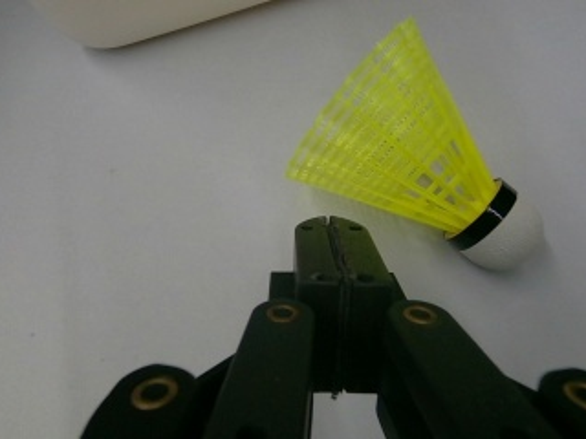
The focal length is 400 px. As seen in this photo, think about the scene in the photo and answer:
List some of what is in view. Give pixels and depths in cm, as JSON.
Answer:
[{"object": "shuttlecock", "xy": [411, 156], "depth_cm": 12.1}, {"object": "pale tabletop", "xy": [83, 227], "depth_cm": 16.6}]

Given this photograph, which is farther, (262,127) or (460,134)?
(262,127)

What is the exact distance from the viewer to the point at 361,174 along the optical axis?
0.127 metres

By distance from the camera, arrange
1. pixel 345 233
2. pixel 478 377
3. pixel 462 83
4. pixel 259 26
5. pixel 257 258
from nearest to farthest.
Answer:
pixel 478 377 < pixel 345 233 < pixel 257 258 < pixel 462 83 < pixel 259 26

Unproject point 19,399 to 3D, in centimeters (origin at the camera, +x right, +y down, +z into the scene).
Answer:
(-9.9, 6.6, 14.2)

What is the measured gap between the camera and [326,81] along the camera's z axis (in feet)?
0.596

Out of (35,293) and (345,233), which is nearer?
(345,233)

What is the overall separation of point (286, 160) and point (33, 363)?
4.91 inches

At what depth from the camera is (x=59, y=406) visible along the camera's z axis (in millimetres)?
139

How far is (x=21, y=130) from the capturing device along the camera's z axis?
19.2 cm

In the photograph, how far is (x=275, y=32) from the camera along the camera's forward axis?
197mm

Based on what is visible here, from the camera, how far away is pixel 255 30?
0.199 metres

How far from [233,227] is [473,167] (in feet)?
0.290

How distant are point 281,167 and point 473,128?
80mm

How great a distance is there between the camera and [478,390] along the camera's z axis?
0.051 m

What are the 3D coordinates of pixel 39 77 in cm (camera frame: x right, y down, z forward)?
(-13.3, -7.4, 20.5)

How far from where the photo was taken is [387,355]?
71 millimetres
